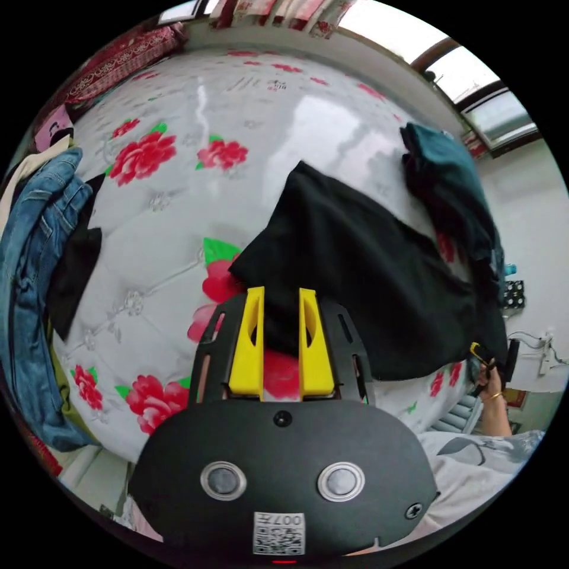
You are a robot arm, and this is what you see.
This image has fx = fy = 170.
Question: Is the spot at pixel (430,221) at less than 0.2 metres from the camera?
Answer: No.

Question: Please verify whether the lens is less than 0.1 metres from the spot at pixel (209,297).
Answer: No.

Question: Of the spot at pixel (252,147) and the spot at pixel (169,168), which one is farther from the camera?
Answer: the spot at pixel (252,147)

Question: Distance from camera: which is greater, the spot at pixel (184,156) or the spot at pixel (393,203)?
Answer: The spot at pixel (393,203) is more distant.

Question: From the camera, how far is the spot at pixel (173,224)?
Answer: 0.171 metres or so.

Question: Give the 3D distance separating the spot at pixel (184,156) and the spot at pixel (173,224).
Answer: 0.126 metres or so.

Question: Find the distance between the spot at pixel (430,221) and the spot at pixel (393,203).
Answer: About 0.167 metres, straight-line.

